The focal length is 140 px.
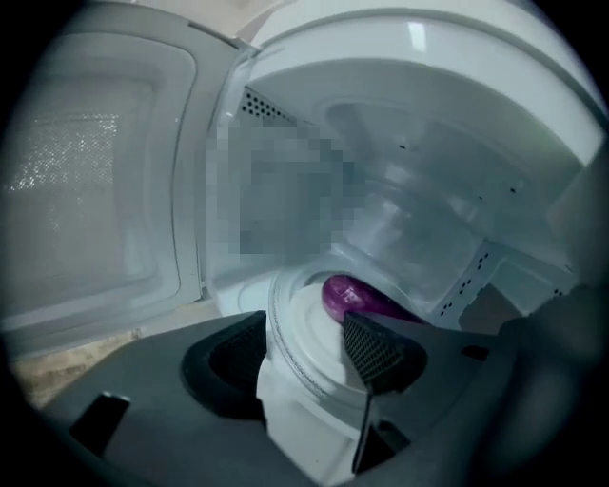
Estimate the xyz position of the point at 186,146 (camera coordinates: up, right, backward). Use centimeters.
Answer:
(6.0, -7.5, -6.4)

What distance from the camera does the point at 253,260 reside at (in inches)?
6.23

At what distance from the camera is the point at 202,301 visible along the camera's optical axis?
0.447 feet

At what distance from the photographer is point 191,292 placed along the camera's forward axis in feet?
0.397

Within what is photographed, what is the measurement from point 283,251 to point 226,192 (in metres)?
0.103

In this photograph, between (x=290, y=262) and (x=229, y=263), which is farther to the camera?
(x=290, y=262)

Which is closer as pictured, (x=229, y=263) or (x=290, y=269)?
(x=229, y=263)

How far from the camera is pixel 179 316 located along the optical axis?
118 mm

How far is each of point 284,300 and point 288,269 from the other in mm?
49

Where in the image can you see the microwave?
[428, 191]

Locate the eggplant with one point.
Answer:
(357, 298)

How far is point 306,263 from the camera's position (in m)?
0.211

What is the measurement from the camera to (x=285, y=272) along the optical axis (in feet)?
0.595

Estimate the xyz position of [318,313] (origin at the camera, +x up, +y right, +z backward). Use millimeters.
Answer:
(-75, 13, -143)

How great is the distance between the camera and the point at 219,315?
140mm

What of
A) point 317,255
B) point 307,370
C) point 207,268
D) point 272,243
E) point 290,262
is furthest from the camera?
point 317,255

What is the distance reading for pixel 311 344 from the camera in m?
0.113

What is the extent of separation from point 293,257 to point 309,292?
2.34 inches

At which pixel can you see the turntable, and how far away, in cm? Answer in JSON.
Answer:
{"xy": [306, 309], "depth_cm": 14.4}
